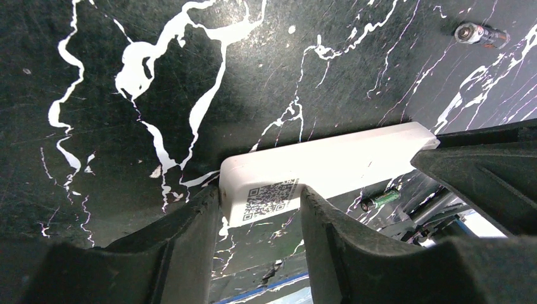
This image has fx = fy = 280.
> Horizontally speaking, is the green battery right of the tool tip? Return a boolean.
True
> How far forward of the tool tip is the green battery, along the tool axis? Tell me briefly.
Close to 4.9 centimeters.
> What's the camera's distance to the QR code? Tell me briefly.
14.0 centimeters, roughly.
> how far left-right is the QR code relative to the hand
Tell me briefly.
Around 0.4 centimeters right.
